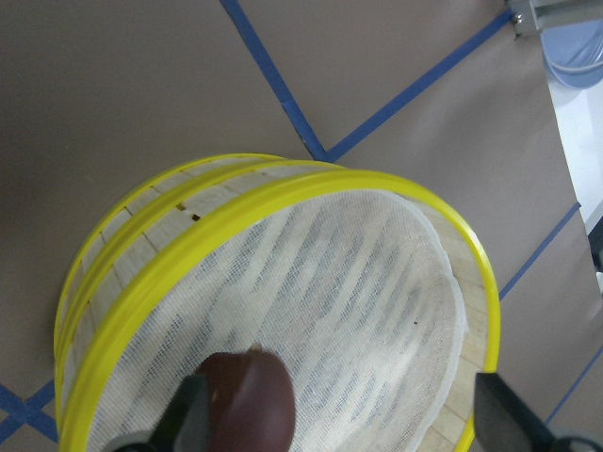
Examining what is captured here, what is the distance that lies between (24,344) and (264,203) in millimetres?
178

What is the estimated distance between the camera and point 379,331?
25.1 centimetres

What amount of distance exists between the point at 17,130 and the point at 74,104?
30 mm

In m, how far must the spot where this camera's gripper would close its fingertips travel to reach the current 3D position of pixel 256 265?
0.065

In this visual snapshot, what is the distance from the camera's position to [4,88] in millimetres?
212

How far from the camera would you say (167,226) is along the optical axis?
0.570 ft

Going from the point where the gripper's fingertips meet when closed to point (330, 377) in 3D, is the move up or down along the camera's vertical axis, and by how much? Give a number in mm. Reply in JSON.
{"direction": "down", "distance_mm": 25}

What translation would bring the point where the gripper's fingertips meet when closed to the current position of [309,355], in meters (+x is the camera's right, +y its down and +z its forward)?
(-0.010, 0.010, 0.069)

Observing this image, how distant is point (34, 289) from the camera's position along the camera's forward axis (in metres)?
0.237

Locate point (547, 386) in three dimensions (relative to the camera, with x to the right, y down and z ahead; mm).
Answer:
(293, 195, 525)

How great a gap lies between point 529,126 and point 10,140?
40.7 centimetres

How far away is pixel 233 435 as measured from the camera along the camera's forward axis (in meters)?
0.170

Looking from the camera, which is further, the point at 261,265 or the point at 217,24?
the point at 217,24

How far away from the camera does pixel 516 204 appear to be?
423 mm

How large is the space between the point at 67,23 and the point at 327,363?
22.2 cm

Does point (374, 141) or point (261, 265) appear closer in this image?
point (261, 265)

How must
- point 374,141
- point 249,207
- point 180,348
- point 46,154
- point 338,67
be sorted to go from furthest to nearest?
point 374,141, point 338,67, point 46,154, point 180,348, point 249,207

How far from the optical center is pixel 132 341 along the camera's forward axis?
16.5 centimetres

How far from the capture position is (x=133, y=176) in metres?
0.249

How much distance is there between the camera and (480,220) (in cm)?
40.2

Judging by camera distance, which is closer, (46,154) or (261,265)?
(261,265)

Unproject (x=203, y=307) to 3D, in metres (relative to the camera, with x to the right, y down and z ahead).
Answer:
(-0.044, 0.036, 0.190)

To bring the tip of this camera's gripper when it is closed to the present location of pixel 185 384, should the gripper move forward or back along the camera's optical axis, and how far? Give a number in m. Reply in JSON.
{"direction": "back", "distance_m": 0.024}

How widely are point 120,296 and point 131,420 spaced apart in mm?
62

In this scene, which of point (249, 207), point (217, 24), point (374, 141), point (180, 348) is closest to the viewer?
point (249, 207)

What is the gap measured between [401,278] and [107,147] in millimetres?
180

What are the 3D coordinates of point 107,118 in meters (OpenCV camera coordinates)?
(-0.107, -0.058, 0.237)
